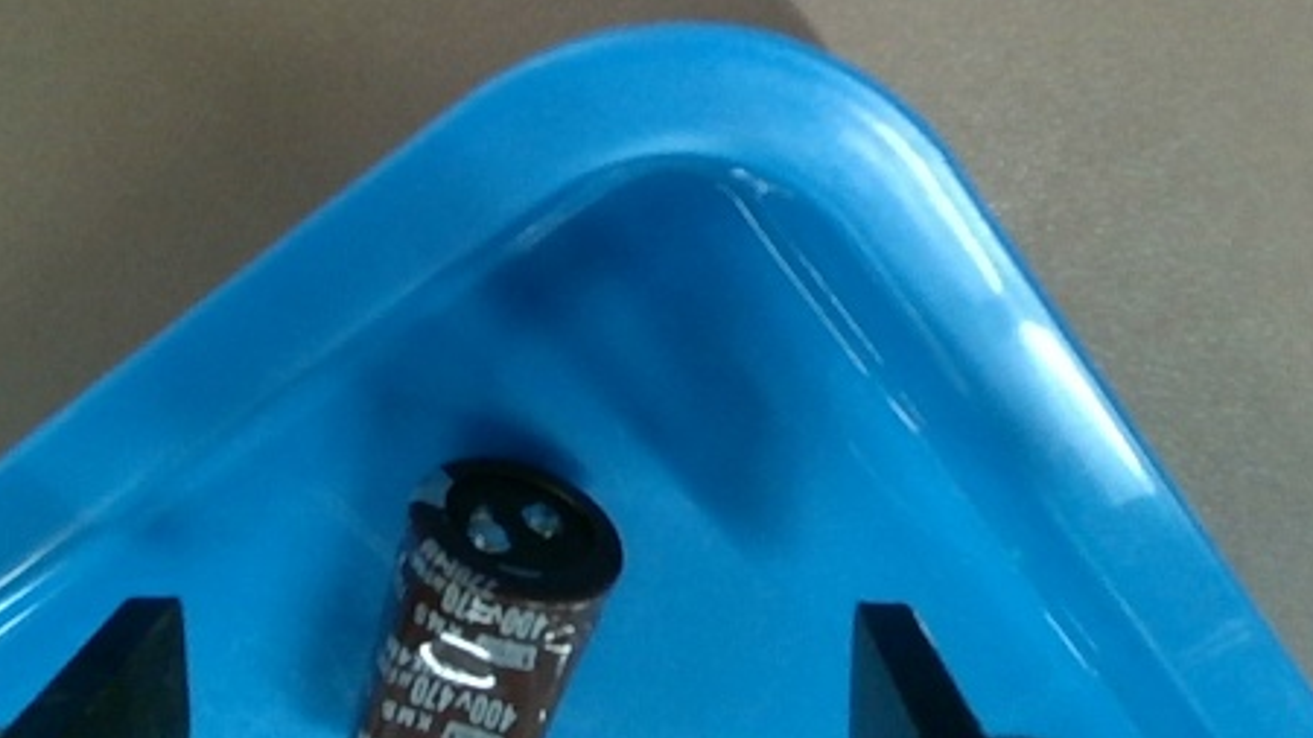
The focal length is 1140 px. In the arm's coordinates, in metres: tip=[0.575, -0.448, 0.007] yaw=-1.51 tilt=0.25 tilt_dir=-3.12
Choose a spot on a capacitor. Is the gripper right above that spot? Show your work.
Capacitor: pixel (471, 678)
Where the gripper would land: (519, 664)
Offset right in the picture ~ -0.004 m
Offset up in the picture ~ 0.012 m
Picture right, in the arm's axes = (cos(yaw), sin(yaw)) = (cos(-1.51), sin(-1.51)) = (0.061, -0.998)
Picture up, in the arm's axes = (-sin(yaw), cos(yaw)) = (0.998, 0.061)
Move = offset right * picture right + offset up * picture up = -0.004 * (0.061, -0.998) + 0.012 * (0.998, 0.061) = (0.012, 0.005) m
Goal = tip + move = (0.575, -0.448) + (0.012, 0.005) = (0.587, -0.443) m
Distance to move = sqrt(0.012**2 + 0.005**2) = 0.013 m
Lined up (within 0.02 m)? 0.013 < 0.02, so yes
